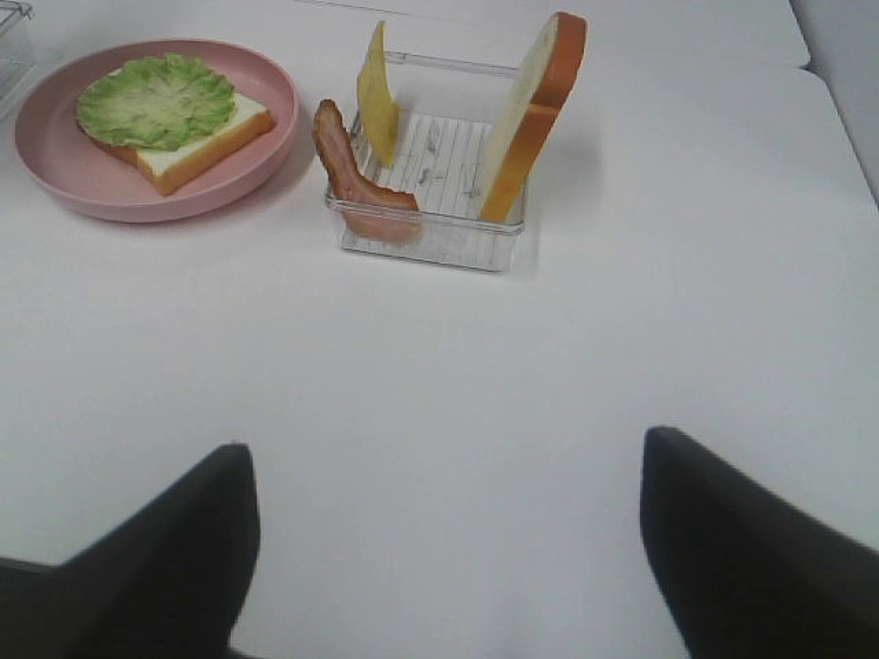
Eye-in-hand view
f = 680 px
Estimate the distance from the fingertips to the bacon strip. In cm, please.
Approx. 35.6 centimetres
